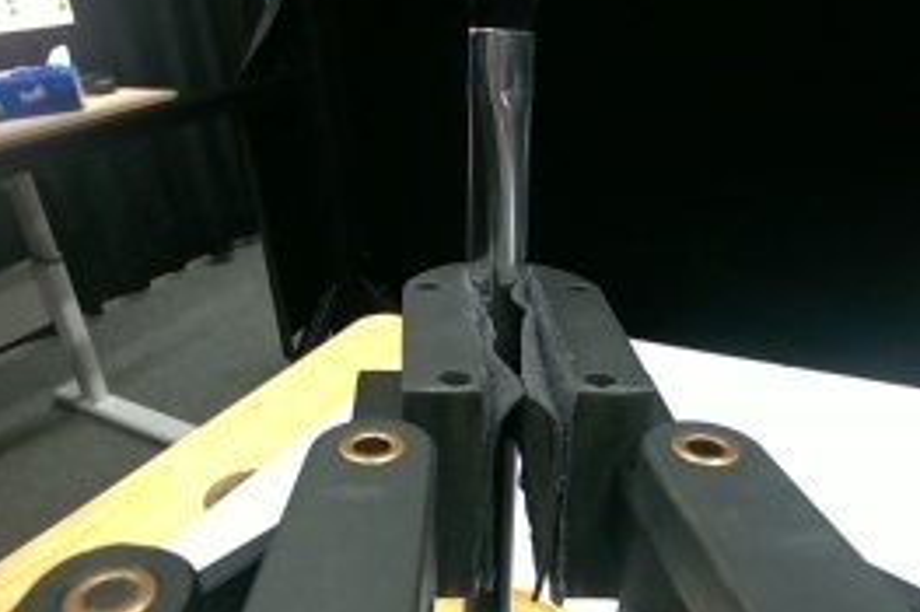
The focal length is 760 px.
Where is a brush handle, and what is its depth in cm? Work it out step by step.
Location: (501, 47)
Endpoints: (498, 288), (502, 29)
Size in the image = sqrt((502 - 498)**2 + (288 - 29)**2) = 259 px
Actual size ~ 3.6 cm
Depth = focal length * actual size / size in the image = 760 * 3.6 / 259 = 10.6 cm
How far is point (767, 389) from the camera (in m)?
0.500
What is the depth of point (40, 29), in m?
1.569
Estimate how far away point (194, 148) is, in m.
2.473
